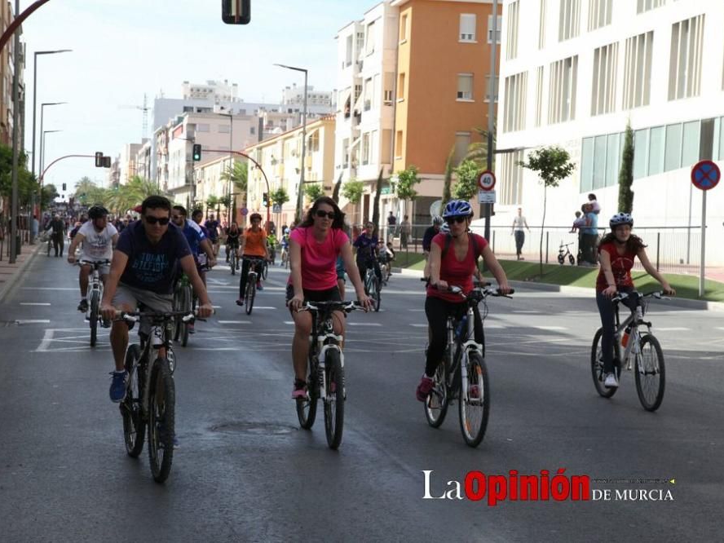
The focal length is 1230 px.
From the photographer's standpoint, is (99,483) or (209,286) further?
(209,286)

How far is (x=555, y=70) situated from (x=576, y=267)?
64.7 ft

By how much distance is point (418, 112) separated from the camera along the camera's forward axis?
226 ft

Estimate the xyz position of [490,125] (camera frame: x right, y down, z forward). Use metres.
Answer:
(4.27, -4.84, 40.98)

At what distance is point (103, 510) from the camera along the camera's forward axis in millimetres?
6216

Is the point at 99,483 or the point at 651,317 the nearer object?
the point at 99,483

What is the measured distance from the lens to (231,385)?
1121cm

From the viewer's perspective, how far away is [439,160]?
69296mm

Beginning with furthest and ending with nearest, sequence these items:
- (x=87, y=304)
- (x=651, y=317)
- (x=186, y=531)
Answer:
(x=651, y=317)
(x=87, y=304)
(x=186, y=531)

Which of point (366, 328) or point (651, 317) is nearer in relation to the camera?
point (366, 328)

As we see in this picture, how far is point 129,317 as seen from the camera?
7205 mm

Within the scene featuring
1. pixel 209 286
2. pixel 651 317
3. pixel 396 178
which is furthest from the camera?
pixel 396 178

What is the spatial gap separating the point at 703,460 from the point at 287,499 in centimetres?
290

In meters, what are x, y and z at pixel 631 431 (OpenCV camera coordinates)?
(1.96, 1.16, 8.95)

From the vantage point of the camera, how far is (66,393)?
10.6 m

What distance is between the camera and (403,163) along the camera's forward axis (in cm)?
6924

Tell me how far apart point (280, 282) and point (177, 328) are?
650 inches

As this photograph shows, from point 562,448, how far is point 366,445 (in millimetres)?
1299

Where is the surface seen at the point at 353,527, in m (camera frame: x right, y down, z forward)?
(-0.04, 1.23, 5.91)

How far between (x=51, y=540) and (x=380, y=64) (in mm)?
67752

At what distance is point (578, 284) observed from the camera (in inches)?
1249

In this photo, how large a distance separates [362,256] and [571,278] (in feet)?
39.3

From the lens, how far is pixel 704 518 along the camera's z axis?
6.20 m
